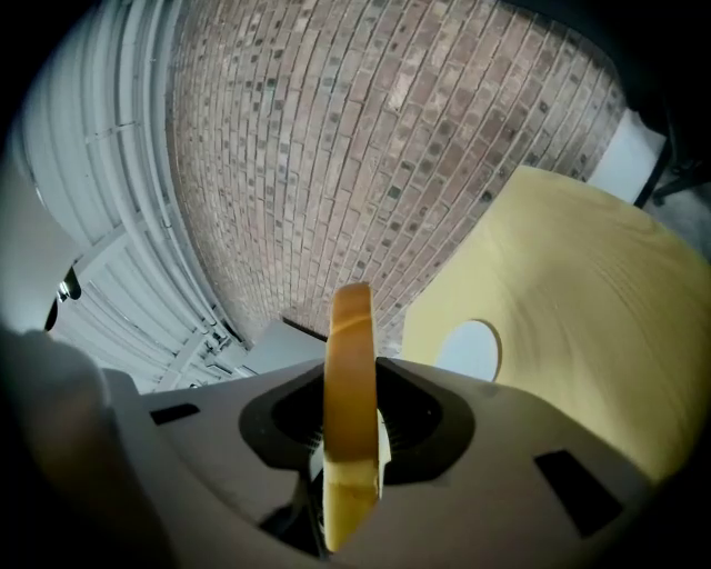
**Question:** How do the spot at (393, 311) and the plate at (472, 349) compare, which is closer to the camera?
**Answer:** Should be the plate at (472, 349).

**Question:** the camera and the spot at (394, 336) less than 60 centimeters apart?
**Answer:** No.

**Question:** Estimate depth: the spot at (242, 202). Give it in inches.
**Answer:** Roughly 31.2 inches.

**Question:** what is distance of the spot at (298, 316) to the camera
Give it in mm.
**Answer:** Its depth is about 1490 millimeters.

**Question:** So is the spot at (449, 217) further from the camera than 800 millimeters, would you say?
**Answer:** No.

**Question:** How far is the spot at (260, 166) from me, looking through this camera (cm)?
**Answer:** Estimated at 62.1 centimeters.

